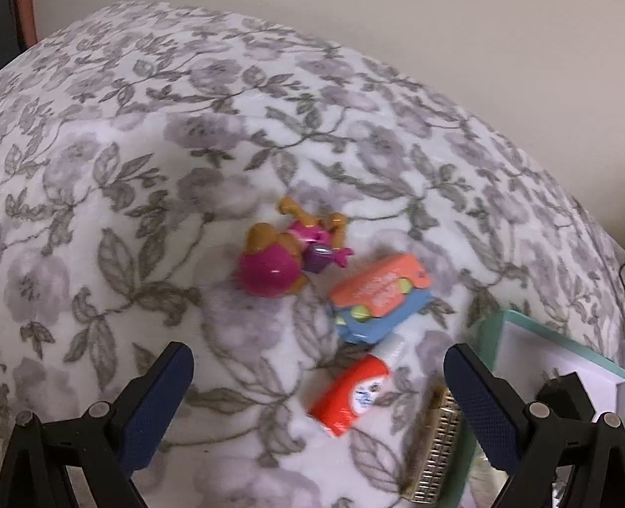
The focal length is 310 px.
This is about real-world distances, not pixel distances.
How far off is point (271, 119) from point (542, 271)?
1.001 feet

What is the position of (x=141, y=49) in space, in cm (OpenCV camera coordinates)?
(-23.4, -28.0, 29.7)

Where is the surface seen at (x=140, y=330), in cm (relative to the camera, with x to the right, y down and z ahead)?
(-10.3, 4.5, 15.7)

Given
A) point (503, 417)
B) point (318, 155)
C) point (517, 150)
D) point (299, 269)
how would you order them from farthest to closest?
point (517, 150), point (318, 155), point (299, 269), point (503, 417)

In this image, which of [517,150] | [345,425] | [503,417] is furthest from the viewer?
[517,150]

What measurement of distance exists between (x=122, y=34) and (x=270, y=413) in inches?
21.39

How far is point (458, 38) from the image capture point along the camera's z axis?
0.990ft

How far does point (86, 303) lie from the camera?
15.5 cm

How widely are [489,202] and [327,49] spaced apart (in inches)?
11.56

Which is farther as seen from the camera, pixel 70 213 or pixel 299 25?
pixel 299 25

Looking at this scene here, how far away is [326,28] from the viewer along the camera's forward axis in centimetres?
36.8

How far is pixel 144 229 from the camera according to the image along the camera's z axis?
0.187 metres

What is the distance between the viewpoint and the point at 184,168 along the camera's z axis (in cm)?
21.6

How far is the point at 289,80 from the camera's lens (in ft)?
0.983

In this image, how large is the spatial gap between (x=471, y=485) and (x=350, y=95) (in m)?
0.380

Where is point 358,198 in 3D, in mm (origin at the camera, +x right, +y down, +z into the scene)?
(36, -44, 234)

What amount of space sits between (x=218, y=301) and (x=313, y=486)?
0.409ft

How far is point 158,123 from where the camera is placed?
22.4 cm

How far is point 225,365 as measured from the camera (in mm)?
160

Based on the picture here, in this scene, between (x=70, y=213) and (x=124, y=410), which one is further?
(x=70, y=213)

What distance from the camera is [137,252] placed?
17.9 centimetres

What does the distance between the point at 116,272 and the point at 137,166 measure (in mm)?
92

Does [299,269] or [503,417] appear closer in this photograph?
[503,417]
